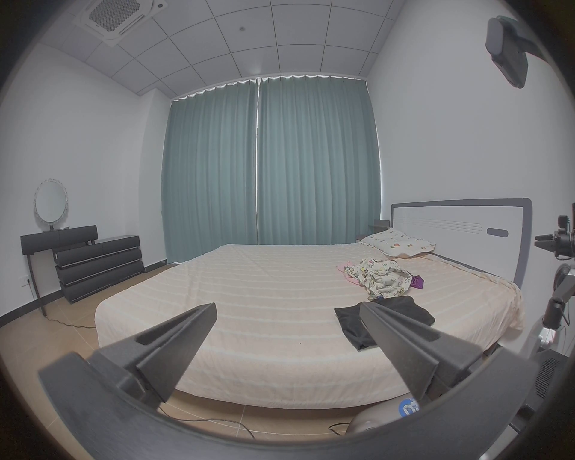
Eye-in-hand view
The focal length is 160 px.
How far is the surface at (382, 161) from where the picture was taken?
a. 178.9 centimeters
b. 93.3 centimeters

a

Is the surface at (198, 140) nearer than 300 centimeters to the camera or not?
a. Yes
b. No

a

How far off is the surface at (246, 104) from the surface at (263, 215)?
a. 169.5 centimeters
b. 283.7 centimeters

a

